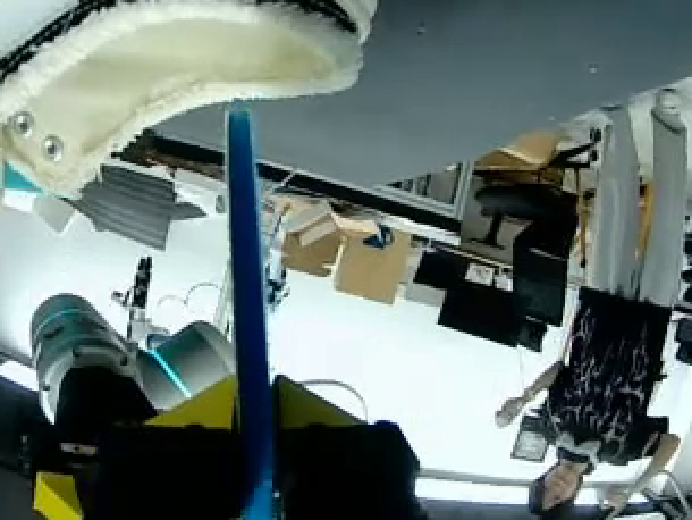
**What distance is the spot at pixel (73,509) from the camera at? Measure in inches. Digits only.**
7.2

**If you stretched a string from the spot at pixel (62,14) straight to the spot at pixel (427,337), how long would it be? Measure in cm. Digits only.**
334.3

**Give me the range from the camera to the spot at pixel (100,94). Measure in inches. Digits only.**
6.2

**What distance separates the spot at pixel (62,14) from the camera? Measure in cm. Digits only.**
9.1

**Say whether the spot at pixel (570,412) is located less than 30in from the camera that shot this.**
No.

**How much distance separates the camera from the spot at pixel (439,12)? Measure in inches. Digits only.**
6.3

